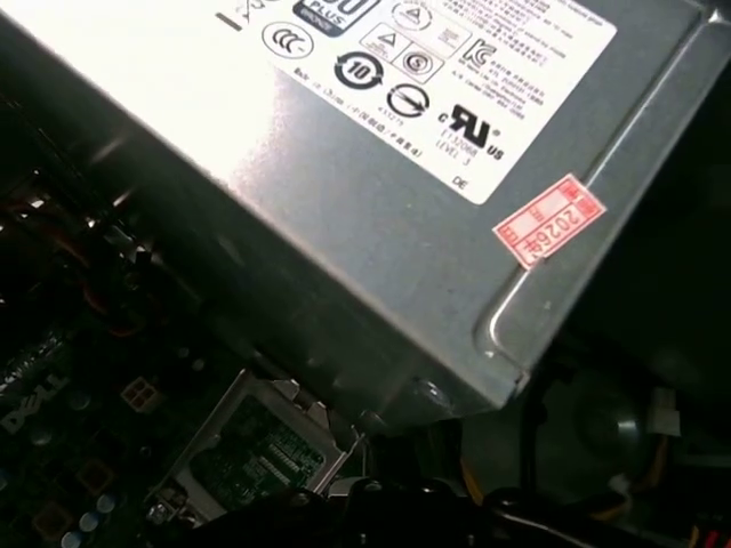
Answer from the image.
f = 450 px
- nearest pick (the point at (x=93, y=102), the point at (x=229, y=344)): the point at (x=93, y=102)
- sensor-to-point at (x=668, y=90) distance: 6.8cm
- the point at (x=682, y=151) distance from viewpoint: 11.7cm
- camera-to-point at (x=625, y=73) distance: 6.8cm
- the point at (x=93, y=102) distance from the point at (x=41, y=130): 9.4cm
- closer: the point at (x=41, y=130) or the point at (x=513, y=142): the point at (x=513, y=142)
